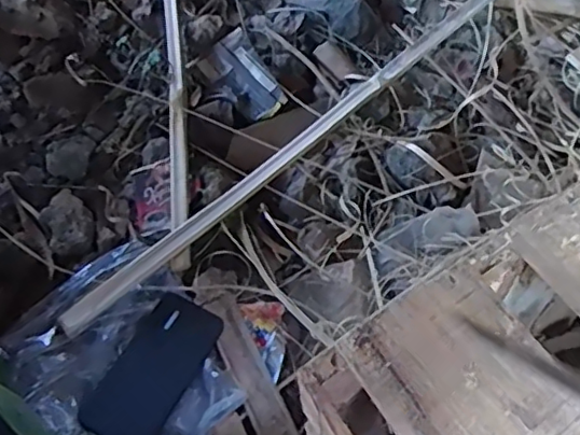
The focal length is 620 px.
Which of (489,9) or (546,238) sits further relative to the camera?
(489,9)

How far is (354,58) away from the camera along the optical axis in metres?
0.88

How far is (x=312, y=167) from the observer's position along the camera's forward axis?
80.9 centimetres

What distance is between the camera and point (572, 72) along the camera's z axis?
0.85 metres

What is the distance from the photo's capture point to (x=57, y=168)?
81.5 cm

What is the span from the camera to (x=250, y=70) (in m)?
0.86

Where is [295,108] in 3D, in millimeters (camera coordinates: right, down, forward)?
(9, -150, 834)

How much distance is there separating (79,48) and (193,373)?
0.52 metres

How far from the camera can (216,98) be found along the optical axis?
818mm

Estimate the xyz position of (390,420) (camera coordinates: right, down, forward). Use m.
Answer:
(0.051, 0.101, 0.313)

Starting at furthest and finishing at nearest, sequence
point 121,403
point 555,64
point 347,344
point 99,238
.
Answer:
point 555,64 → point 99,238 → point 121,403 → point 347,344

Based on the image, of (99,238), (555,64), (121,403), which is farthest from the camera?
(555,64)

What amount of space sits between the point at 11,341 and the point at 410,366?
482 millimetres

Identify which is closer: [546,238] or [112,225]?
[546,238]

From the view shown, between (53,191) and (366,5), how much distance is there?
510 millimetres

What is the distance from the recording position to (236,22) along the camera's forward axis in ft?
2.99

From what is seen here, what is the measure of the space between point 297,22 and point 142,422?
1.901 feet

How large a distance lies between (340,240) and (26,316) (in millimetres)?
353

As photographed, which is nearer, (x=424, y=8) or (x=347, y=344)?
(x=347, y=344)

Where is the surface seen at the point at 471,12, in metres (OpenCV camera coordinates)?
(0.268, -0.302, 0.876)

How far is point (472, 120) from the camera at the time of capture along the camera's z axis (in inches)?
33.07

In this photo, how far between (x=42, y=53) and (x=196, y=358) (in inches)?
20.37

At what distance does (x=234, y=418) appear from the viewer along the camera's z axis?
0.64 m
